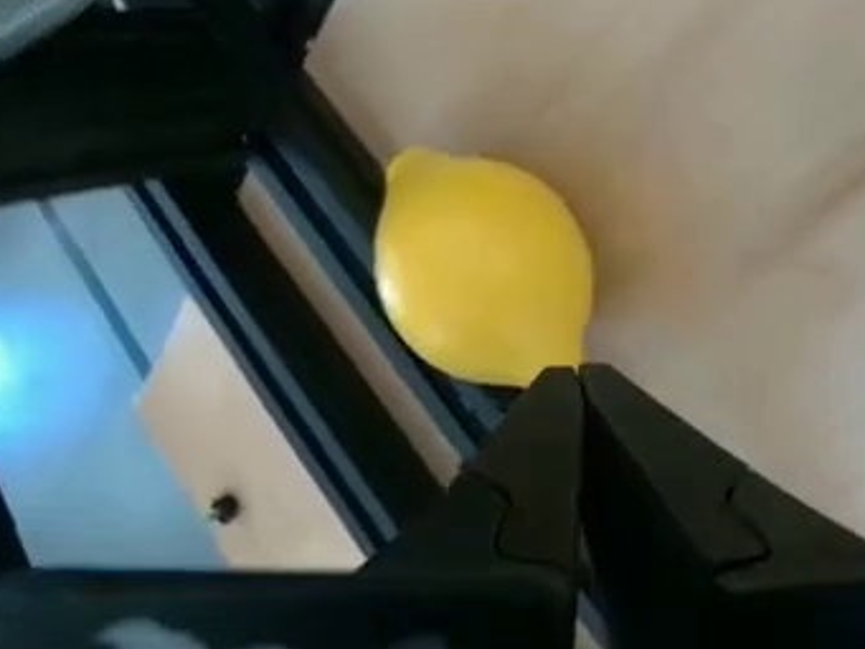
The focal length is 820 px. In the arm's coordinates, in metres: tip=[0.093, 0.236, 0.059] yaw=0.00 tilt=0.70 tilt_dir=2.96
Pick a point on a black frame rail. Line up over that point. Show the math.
Black frame rail: at (315, 229)
Going straight down, the gripper lands at: (768, 292)
Offset right in the image: about -0.114 m
Offset up in the image: about 0.000 m
Image right, in the arm's axes = (cos(yaw), sin(yaw)) = (cos(0.00), sin(0.00)) = (1.000, 0.000)
Image up, in the arm's axes = (-sin(yaw), cos(yaw)) = (0.000, 1.000)
Move = offset right * image right + offset up * image up = -0.114 * (1.000, 0.000) + 0.000 * (0.000, 1.000) = (-0.114, 0.000) m
Target = tip + move = (0.093, 0.236) + (-0.114, 0.000) = (-0.021, 0.236) m
Length of the move = sqrt((-0.114)^2 + 0.000^2) = 0.114 m
Lined up to begin with (within 0.02 m)? 0.114 >= 0.02, so no
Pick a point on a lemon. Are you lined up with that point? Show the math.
Lemon: at (485, 272)
Going straight down, the gripper lands at: (768, 292)
Offset right in the image: about -0.047 m
Offset up in the image: about 0.002 m
Image right, in the arm's axes = (cos(yaw), sin(yaw)) = (cos(0.00), sin(0.00)) = (1.000, 0.000)
Image up, in the arm's axes = (-sin(yaw), cos(yaw)) = (0.000, 1.000)
Move = offset right * image right + offset up * image up = -0.047 * (1.000, 0.000) + 0.002 * (0.000, 1.000) = (-0.047, 0.002) m
Target = tip + move = (0.093, 0.236) + (-0.047, 0.002) = (0.046, 0.238) m
Length of the move = sqrt((-0.047)^2 + 0.002^2) = 0.047 m
Lined up (within 0.02 m)? 0.047 >= 0.02, so no
